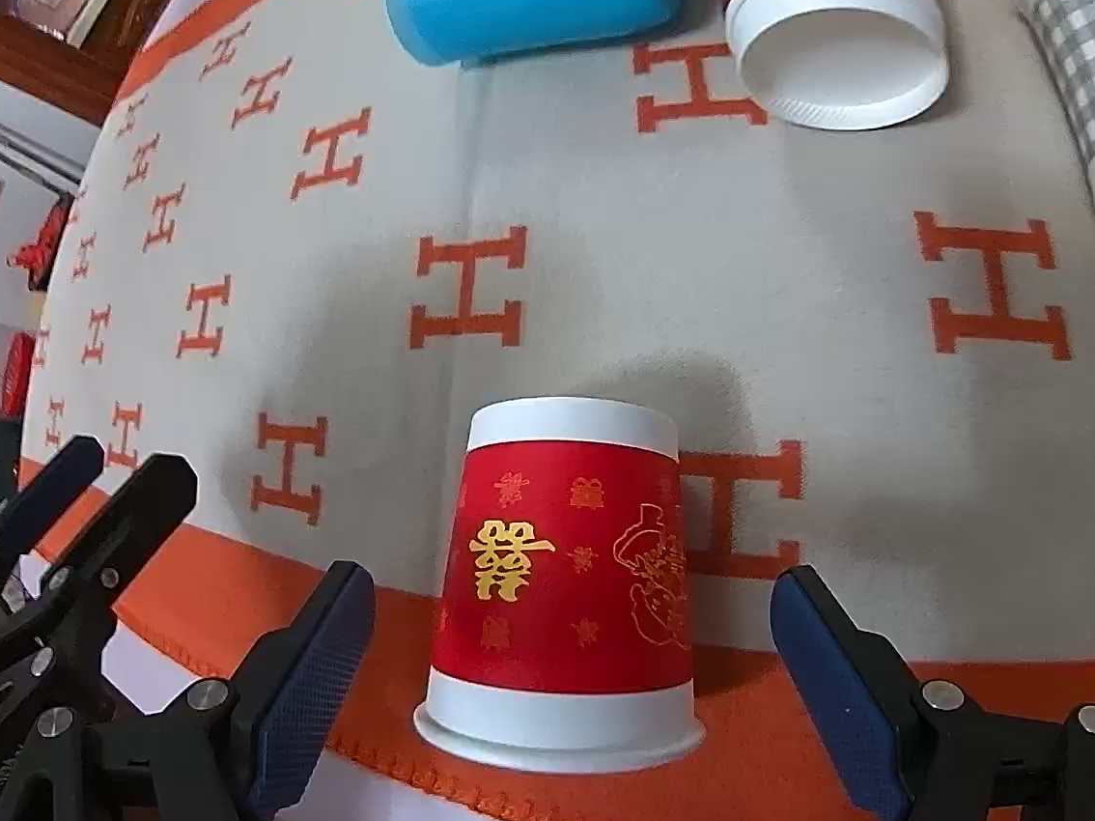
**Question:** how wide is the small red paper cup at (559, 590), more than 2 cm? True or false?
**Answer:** True

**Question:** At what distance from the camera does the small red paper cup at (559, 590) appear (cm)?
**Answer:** About 11.6 cm

